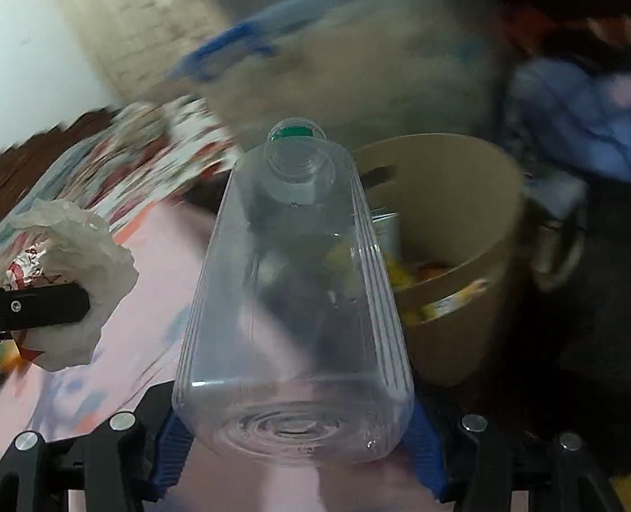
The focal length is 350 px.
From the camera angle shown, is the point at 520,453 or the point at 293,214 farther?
the point at 293,214

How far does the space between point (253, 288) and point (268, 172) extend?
0.062m

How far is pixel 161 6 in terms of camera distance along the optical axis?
47.65 inches

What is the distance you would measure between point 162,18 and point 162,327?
66.50 inches

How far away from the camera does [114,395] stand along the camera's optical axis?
0.700 ft

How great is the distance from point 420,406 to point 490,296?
19.7cm

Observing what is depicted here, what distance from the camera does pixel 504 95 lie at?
492mm

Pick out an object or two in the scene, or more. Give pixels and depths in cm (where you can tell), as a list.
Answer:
- tan trash bin [462,248]: 36.8 cm
- clear plastic bottle [299,305]

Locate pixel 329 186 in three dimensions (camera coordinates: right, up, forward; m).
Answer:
(0.005, 0.026, 0.129)

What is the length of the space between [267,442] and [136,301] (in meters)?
0.275

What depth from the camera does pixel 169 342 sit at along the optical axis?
23.4cm

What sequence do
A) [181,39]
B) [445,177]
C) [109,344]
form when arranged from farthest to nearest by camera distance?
1. [181,39]
2. [445,177]
3. [109,344]

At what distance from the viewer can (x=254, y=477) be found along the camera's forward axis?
0.134 meters

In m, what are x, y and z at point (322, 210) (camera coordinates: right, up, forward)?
(0.003, 0.015, 0.116)

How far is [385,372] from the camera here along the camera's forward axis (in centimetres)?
7.4

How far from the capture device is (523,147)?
50.2cm

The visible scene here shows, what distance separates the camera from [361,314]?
0.085 metres

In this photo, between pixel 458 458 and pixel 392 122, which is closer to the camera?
pixel 458 458
